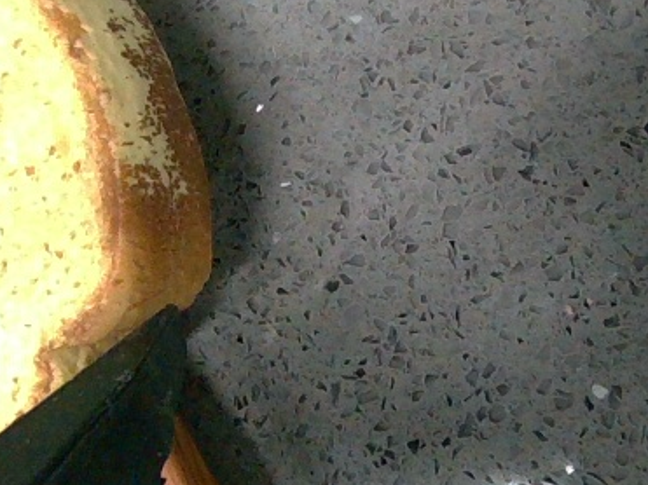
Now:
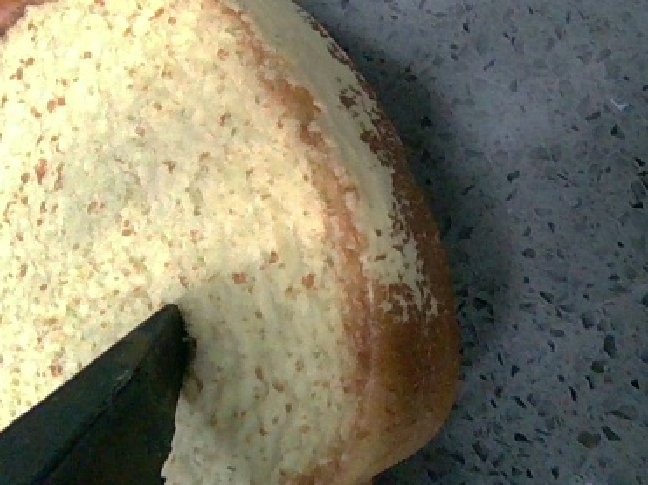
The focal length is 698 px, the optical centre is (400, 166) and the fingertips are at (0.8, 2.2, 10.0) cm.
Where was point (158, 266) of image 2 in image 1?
out of view
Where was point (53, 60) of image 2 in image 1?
out of view
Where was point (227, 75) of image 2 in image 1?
[19, 7]
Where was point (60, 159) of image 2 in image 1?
out of view
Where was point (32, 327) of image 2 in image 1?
out of view
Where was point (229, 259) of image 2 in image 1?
[22, 156]
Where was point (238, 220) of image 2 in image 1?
[28, 124]
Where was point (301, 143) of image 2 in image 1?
[69, 58]
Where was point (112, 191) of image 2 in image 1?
out of view
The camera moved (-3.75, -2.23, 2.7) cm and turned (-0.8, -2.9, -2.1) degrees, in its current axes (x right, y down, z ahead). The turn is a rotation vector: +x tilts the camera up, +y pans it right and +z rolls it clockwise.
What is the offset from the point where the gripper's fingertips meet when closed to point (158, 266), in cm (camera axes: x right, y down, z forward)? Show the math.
Match in image 1: out of view, so can't triangulate
Estimated depth ≈ 10.3 cm
Right of the camera = (x - centre x) × depth / focal length = (158 - 400) × 10.3 / 698 = -3.6 cm
Down from the camera = (y - centre y) × depth / focal length = (266 - 166) × 10.3 / 698 = 1.5 cm
From the fingertips = (right, down, depth) - fingertips = (-3.6, 1.5, 10.3) - (0.8, 2.2, 10.0) = (-4.4, -0.7, 0.3) cm
Would the fingertips close on that exact spot? maybe
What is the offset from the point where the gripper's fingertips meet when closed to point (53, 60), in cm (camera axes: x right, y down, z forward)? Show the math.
Match in image 1: out of view, so can't triangulate
Estimated depth ≈ 11.7 cm
Right of the camera = (x - centre x) × depth / focal length = (53 - 400) × 11.7 / 698 = -5.8 cm
Down from the camera = (y - centre y) × depth / focal length = (60 - 166) × 11.7 / 698 = -1.8 cm
From the fingertips = (right, down, depth) - fingertips = (-5.8, -1.8, 11.7) - (0.8, 2.2, 10.0) = (-6.6, -4.0, 1.7) cm
Would the fingertips close on that exact spot? no
